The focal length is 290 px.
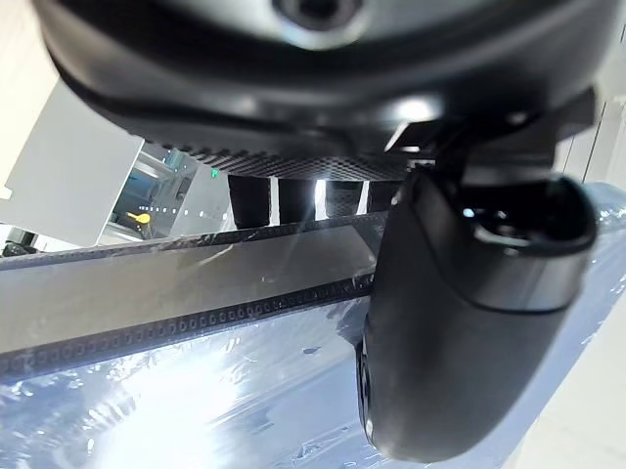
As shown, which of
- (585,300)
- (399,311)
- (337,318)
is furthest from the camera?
(585,300)

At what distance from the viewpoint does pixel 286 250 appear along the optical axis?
0.287 feet

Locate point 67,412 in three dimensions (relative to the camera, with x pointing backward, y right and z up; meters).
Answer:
(-0.067, -0.060, -0.038)

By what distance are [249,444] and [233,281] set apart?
0.215ft

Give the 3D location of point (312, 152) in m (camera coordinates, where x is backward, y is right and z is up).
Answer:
(-0.062, -0.003, 0.021)

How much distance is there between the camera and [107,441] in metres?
0.077

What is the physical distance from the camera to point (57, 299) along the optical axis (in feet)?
0.233

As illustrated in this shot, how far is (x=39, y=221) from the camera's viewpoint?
913 millimetres

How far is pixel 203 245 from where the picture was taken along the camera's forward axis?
0.282 feet

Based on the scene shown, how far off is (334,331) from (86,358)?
56mm

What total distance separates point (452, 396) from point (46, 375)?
0.083m

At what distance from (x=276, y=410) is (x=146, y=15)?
0.099 metres

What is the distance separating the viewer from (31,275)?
0.251 ft

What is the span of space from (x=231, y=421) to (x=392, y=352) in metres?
0.059

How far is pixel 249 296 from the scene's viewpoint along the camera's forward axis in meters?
0.075

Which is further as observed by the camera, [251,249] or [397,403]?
[251,249]

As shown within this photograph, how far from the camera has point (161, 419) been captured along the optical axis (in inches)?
3.08

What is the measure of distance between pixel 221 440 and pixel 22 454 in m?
0.051

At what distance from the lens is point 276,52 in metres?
0.047

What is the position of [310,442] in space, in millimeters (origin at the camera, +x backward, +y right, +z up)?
(-117, -6, -77)

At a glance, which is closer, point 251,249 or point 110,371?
point 110,371

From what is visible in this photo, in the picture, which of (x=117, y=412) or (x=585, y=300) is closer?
(x=117, y=412)

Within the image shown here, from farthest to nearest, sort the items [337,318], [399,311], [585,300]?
[585,300] → [337,318] → [399,311]
